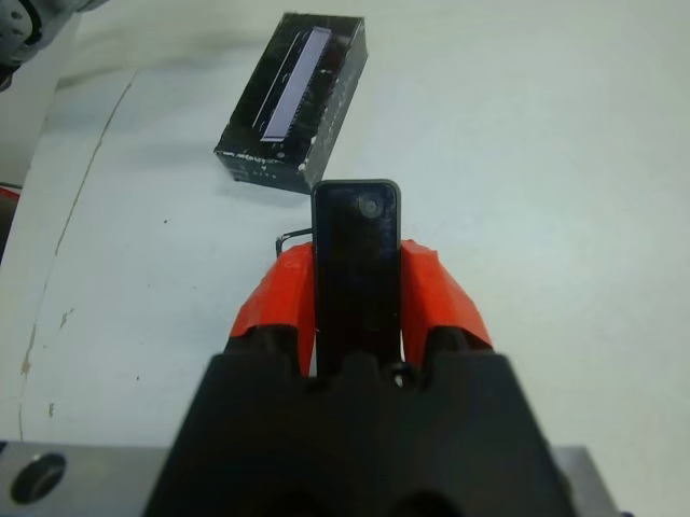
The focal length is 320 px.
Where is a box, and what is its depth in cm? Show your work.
Location: (278, 137)
Endpoints: (249, 80), (344, 116)
Size in the image = sqrt((344 - 249)^2 + (116 - 80)^2) = 102 px
Actual size ≈ 5.7 cm
Depth = focal length * actual size / size in the image = 320 * 5.7 / 102 = 17.9 cm
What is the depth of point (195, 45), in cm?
23.8
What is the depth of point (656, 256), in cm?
14.5
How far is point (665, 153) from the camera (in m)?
0.161
